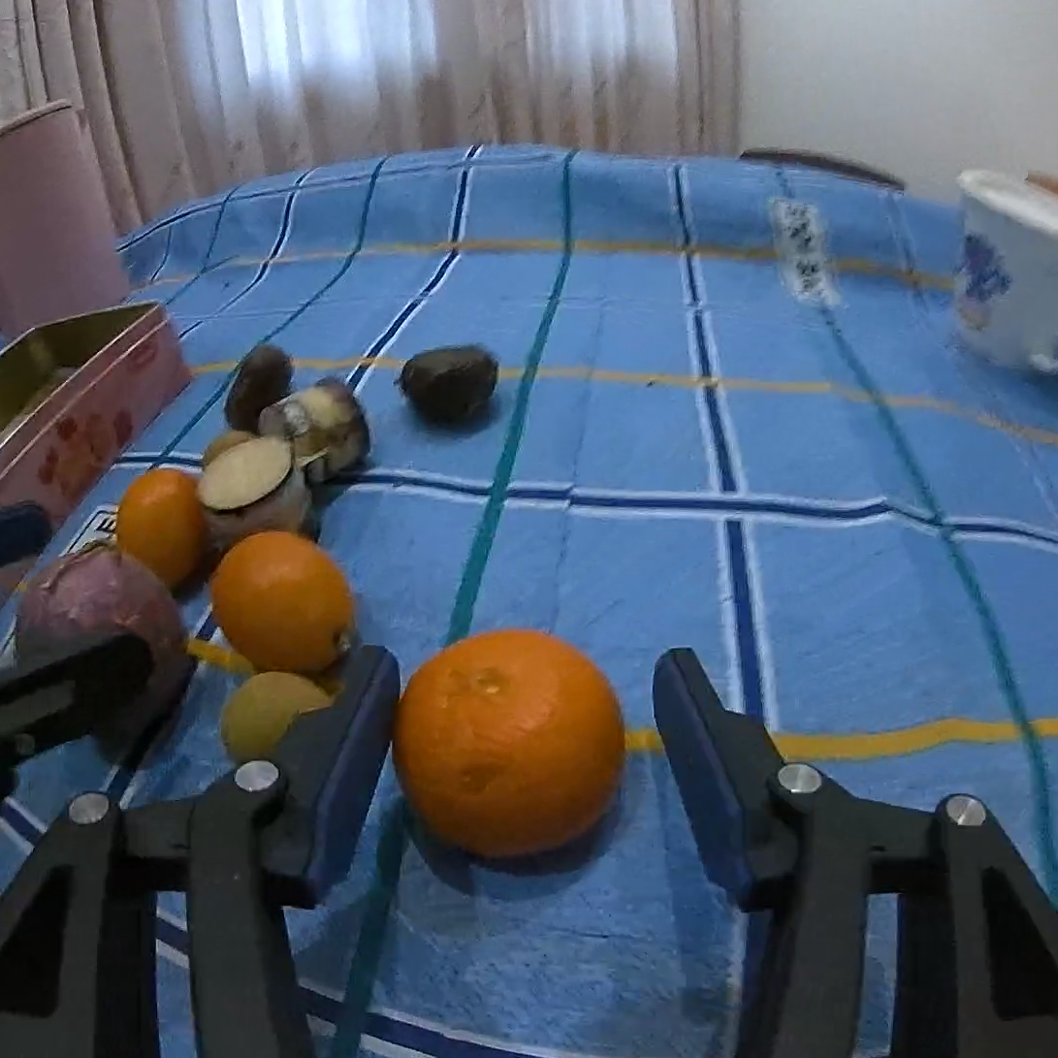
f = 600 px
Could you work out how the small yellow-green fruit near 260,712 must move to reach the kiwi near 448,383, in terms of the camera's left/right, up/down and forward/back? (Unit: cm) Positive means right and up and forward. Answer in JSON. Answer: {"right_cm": 3.1, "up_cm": 9.2, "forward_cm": 10.1}
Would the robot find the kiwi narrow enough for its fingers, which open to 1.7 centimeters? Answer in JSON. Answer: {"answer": false}
